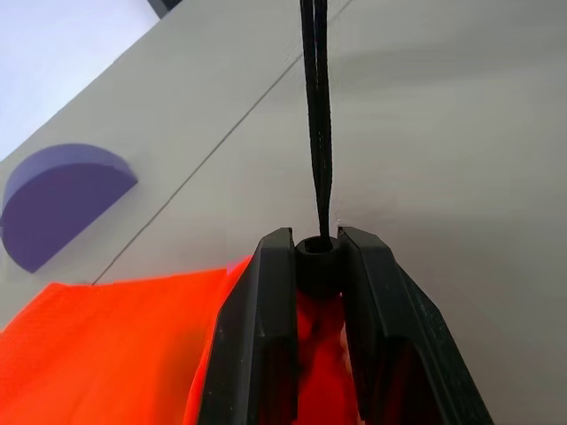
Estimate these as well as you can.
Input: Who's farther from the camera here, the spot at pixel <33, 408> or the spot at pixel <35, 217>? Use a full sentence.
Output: Of the spot at pixel <33, 408> and the spot at pixel <35, 217>, the one farther from the camera is the spot at pixel <35, 217>.
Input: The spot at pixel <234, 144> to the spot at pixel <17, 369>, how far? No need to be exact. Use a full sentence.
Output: The spot at pixel <234, 144> and the spot at pixel <17, 369> sit about 18 centimeters from each other.
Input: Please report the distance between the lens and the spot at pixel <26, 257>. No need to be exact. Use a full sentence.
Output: Relative to the camera, the spot at pixel <26, 257> sits at a depth of 26 centimeters.
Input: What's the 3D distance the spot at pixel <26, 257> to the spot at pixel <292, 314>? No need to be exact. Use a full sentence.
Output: From the spot at pixel <26, 257> to the spot at pixel <292, 314> it is 28 centimeters.
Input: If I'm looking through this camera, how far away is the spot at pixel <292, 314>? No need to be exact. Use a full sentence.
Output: The spot at pixel <292, 314> is at a depth of 6 centimeters.
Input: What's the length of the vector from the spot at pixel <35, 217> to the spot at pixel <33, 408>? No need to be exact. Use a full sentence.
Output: The actual distance between the spot at pixel <35, 217> and the spot at pixel <33, 408> is close to 16 centimeters.
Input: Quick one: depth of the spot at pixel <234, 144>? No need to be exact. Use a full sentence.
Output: Seen from the camera, the spot at pixel <234, 144> lies at a depth of 25 centimeters.
